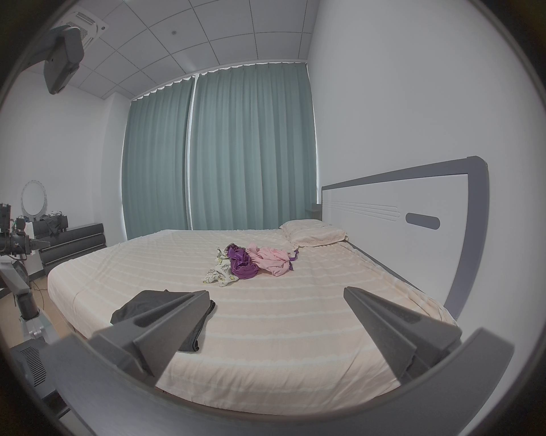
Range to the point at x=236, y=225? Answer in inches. 77.3in
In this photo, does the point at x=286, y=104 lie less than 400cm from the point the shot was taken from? yes
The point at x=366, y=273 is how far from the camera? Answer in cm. 58.6cm
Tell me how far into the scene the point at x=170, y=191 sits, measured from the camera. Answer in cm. 190.6cm
